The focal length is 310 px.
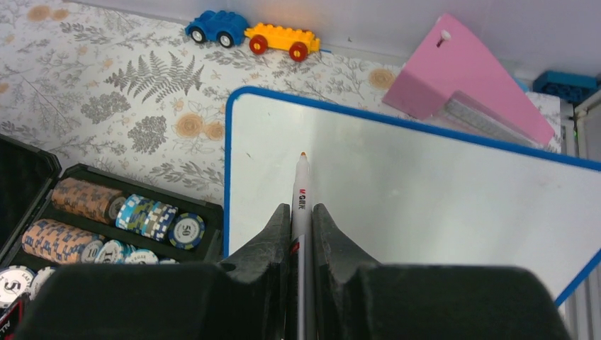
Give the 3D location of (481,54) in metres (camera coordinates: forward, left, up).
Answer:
(0.364, -0.214, 0.143)

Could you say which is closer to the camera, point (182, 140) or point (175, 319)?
point (175, 319)

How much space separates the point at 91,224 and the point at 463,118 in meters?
0.460

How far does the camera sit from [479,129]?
15.52 inches

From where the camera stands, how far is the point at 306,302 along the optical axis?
8.9 centimetres

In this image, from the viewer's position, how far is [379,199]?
0.246 metres

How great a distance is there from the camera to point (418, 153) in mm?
223

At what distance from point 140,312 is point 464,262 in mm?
279

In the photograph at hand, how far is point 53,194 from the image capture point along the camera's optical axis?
1.098 feet

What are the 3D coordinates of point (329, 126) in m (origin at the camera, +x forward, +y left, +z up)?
(0.227, -0.019, 0.035)

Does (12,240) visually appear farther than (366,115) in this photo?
Yes

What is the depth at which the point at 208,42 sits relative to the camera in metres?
0.499

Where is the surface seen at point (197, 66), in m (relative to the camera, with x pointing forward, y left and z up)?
(0.481, 0.167, 0.168)

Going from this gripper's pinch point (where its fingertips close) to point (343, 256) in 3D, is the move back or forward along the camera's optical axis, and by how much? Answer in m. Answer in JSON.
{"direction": "back", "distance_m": 0.064}

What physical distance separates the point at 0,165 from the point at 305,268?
425 millimetres

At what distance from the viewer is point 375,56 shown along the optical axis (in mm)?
476

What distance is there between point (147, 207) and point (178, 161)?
107 millimetres

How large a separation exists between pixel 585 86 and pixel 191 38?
0.601 meters

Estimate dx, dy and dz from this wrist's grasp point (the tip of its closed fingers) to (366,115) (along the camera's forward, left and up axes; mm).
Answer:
(69, -46, 59)

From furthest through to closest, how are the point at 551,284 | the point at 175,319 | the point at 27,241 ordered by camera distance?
the point at 27,241 → the point at 551,284 → the point at 175,319

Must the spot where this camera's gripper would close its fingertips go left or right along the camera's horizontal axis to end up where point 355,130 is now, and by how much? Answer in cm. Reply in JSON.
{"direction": "right", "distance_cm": 3.9}

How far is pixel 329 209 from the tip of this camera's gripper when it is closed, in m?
0.115

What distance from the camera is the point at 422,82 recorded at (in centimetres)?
35.3

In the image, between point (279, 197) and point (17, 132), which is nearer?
point (279, 197)

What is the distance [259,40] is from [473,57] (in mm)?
297

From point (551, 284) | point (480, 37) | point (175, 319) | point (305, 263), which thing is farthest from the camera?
point (480, 37)

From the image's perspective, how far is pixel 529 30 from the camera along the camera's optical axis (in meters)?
0.395
